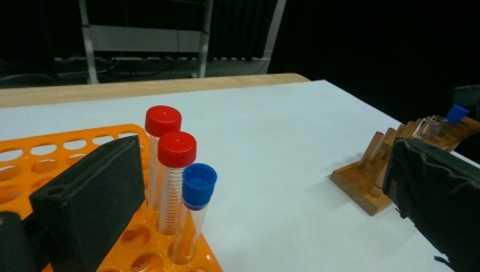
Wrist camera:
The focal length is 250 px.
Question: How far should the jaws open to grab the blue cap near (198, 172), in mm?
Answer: around 14 mm

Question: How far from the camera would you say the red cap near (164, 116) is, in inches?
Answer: around 5.7 in

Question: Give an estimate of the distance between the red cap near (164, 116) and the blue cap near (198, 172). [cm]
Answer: around 4.6 cm

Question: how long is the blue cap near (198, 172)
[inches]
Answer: around 0.9 in

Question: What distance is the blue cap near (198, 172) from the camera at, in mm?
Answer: around 119 mm

